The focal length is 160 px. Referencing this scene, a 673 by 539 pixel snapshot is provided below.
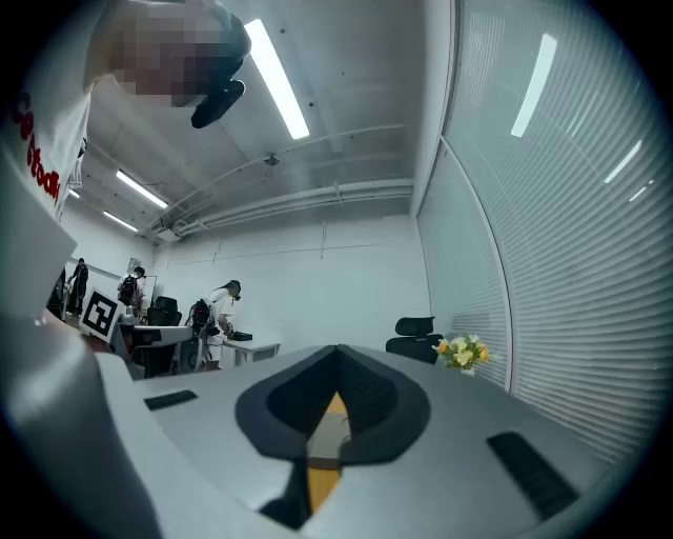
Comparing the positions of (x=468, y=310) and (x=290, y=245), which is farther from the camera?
(x=290, y=245)

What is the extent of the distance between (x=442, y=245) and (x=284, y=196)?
2.042 meters

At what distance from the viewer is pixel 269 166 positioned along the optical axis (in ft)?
8.292

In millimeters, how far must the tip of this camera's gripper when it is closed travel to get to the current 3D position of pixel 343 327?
1958

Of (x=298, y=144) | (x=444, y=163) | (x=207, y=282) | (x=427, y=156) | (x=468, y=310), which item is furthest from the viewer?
(x=207, y=282)

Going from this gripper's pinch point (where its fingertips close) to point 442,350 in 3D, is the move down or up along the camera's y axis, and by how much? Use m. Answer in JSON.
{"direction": "down", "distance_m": 0.264}

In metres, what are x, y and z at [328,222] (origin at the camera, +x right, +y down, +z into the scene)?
(-0.120, -0.706, 2.508)

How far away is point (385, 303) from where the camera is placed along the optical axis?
6.215ft

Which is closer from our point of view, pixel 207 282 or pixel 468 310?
pixel 468 310

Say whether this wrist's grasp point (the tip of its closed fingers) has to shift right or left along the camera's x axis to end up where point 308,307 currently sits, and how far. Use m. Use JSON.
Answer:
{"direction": "left", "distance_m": 0.368}

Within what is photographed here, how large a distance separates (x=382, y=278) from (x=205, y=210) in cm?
419.3

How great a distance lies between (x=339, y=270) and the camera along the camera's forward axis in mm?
2190

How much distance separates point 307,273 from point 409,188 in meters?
1.838

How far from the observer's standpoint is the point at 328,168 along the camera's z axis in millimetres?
2549

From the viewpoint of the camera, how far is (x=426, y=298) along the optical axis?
1.654 meters

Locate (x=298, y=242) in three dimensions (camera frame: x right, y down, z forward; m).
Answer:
(-0.611, -0.384, 2.507)

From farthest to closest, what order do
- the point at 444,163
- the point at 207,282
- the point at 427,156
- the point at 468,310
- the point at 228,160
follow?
the point at 207,282 → the point at 228,160 → the point at 427,156 → the point at 444,163 → the point at 468,310

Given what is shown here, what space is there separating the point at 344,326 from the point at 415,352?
99.9cm

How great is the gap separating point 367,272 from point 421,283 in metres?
0.704

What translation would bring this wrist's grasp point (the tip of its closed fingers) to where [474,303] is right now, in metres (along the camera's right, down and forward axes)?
(0.859, 0.176, 0.676)

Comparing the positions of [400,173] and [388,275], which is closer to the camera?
[388,275]

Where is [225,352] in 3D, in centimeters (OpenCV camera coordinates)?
(-182.8, 141.8, 213.5)

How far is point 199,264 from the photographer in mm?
2998

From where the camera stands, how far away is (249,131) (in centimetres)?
184.5

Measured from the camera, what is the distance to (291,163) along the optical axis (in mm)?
2553

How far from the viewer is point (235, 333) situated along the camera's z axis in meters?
1.950

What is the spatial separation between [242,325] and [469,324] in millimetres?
2823
